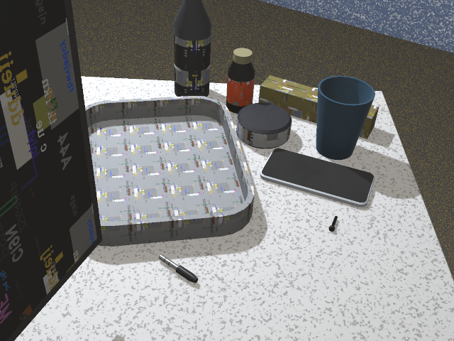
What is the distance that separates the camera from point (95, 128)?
883 mm

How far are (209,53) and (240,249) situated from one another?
37.2 cm

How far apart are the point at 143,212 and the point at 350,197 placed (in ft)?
0.926

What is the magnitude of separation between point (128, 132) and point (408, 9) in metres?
2.539

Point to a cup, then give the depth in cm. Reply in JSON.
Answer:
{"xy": [341, 117], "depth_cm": 79.6}

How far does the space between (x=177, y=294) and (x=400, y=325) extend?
9.86 inches

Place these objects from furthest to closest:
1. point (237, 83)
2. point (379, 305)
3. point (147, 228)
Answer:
1. point (237, 83)
2. point (147, 228)
3. point (379, 305)

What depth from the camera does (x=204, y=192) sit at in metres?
0.777

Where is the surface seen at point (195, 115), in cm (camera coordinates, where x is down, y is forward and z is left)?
(-9.0, 92.5, 5.2)

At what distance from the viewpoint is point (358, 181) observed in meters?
0.804

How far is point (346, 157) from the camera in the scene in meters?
0.856

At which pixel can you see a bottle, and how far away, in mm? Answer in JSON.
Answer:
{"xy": [240, 80], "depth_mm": 901}

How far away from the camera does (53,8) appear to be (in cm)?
42.0

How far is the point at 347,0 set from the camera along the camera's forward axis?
3.161 m

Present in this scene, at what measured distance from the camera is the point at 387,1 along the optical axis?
3048 mm

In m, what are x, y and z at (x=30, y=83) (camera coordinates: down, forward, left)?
(-0.065, 0.421, 0.147)

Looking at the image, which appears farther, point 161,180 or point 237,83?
point 237,83

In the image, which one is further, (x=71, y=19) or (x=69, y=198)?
(x=69, y=198)

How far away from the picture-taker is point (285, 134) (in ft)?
2.831
